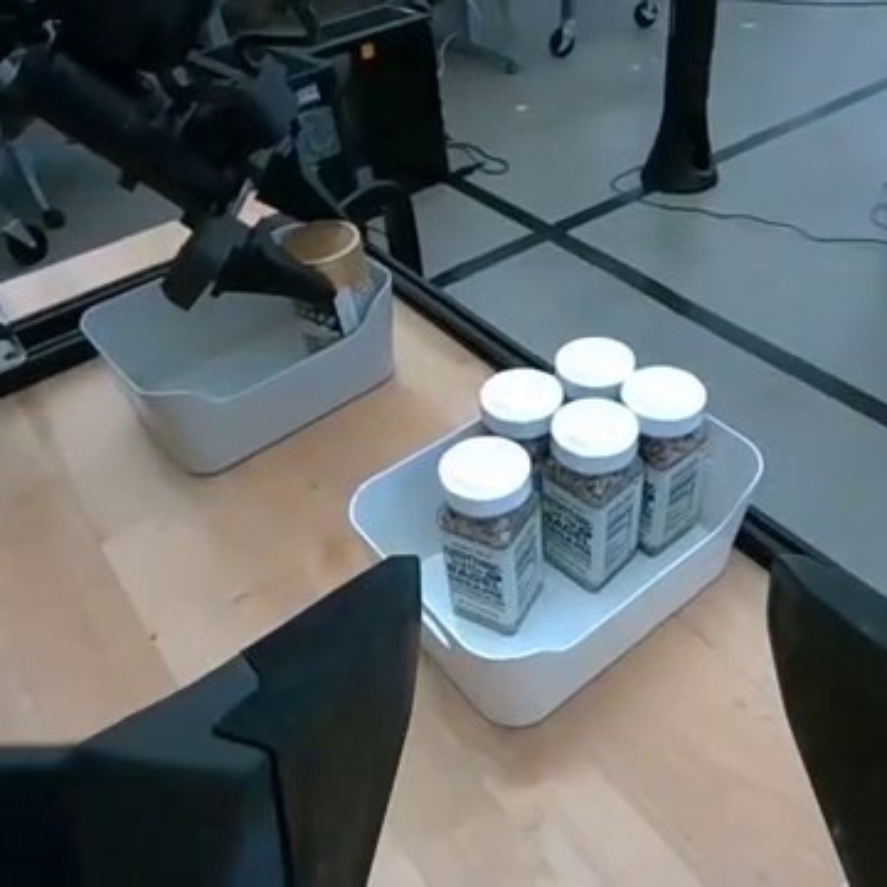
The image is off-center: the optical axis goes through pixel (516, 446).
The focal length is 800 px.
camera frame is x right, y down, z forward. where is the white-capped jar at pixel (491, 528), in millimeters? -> -13, 39, 388
